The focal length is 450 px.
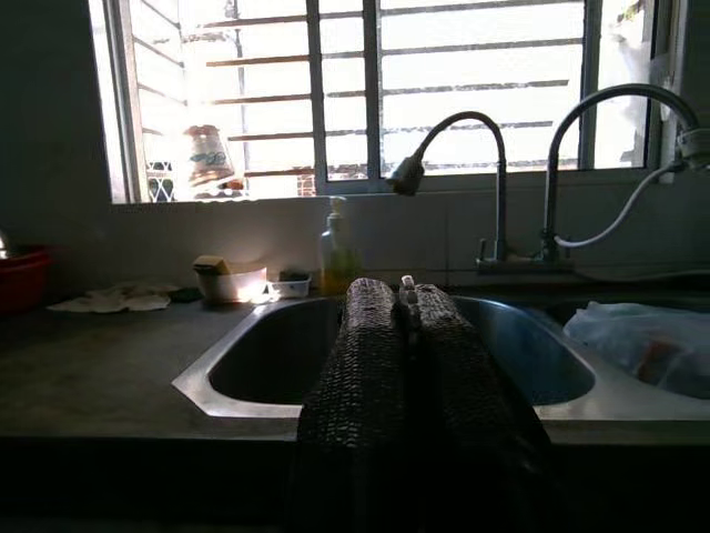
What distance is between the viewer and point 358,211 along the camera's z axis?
918 millimetres

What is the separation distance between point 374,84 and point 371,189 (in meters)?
0.217

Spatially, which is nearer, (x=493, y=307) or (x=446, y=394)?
(x=446, y=394)

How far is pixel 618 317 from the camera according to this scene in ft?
1.803

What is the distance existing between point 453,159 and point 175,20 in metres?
0.701

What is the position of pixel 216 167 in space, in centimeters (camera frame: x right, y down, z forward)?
(-31.3, -20.9, 100.5)

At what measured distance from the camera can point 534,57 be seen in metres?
0.940

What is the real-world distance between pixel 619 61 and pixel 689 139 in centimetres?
37.0

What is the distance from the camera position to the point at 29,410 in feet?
1.449

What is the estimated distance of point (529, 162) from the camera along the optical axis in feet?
3.183

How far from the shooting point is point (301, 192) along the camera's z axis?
103.0 cm

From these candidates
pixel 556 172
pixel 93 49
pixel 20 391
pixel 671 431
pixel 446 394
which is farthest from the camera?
pixel 93 49

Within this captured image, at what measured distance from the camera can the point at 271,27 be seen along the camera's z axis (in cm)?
99.3

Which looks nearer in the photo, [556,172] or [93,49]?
[556,172]

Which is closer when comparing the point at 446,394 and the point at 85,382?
the point at 446,394

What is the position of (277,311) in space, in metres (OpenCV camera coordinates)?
(-0.139, 0.089, 0.797)

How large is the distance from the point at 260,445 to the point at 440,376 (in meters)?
0.350

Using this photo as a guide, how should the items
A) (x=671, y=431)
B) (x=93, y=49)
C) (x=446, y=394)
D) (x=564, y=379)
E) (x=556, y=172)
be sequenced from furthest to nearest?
(x=93, y=49) > (x=556, y=172) > (x=564, y=379) > (x=671, y=431) > (x=446, y=394)

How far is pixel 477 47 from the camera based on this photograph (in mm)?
947

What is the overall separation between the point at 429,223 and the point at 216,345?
48.9 centimetres

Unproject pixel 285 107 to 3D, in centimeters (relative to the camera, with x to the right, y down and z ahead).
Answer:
(-16.0, -34.5, 101.1)

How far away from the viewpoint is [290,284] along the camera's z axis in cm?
86.7

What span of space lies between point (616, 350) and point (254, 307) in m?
0.570
